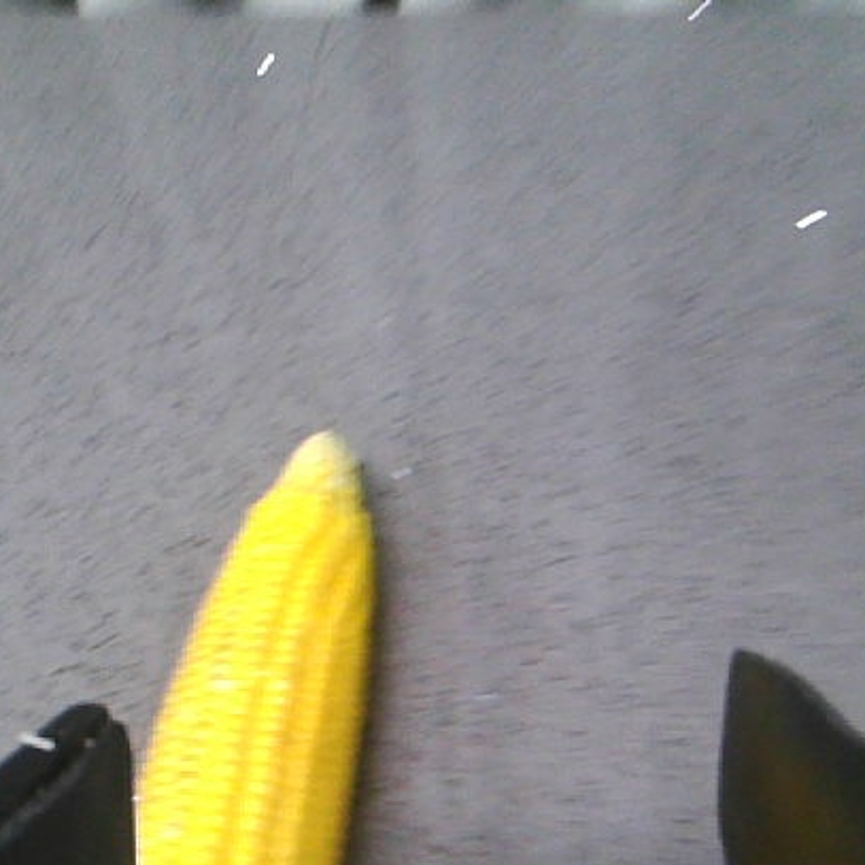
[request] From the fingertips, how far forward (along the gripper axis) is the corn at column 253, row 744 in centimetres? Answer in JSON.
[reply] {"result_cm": 11.2}
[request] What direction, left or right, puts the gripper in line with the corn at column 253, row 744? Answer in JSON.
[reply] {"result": "left"}
